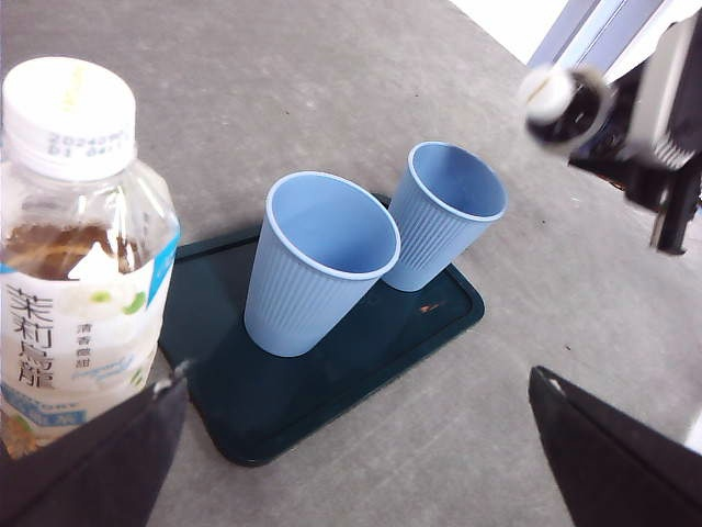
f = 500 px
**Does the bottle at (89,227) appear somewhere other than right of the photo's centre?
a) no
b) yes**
b

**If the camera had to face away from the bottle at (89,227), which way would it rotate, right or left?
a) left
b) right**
b

